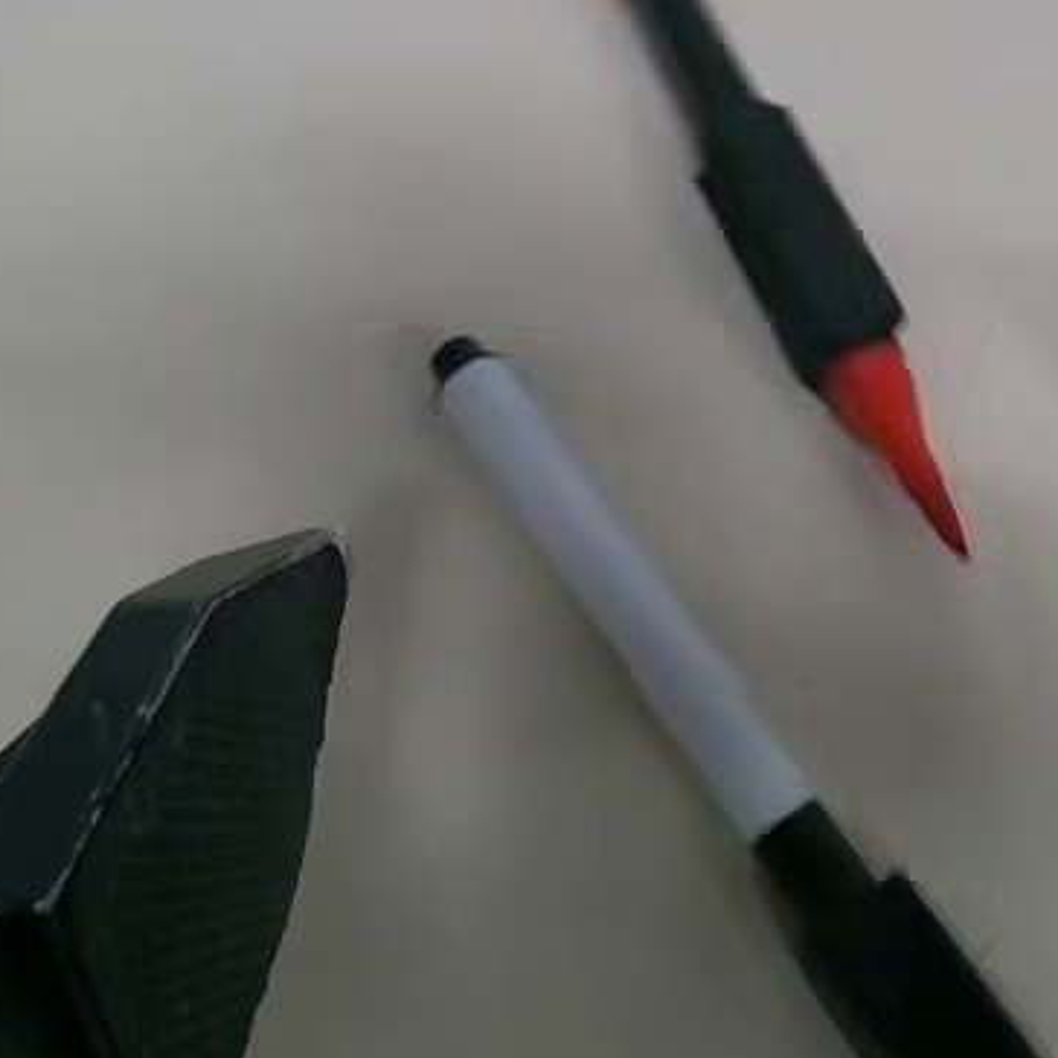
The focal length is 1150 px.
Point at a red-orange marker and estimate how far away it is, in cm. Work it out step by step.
Pixel: (815, 274)
Endpoints: (723, 225), (824, 174)
Size in the image = sqrt((824 - 723)^2 + (225 - 174)^2) = 113 px
Physical size ≈ 1.6 cm
Depth = focal length * physical size / size in the image = 1150 * 1.6 / 113 = 16.3 cm
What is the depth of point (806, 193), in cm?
15.9
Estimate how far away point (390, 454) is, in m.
0.14
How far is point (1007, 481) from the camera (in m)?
0.14
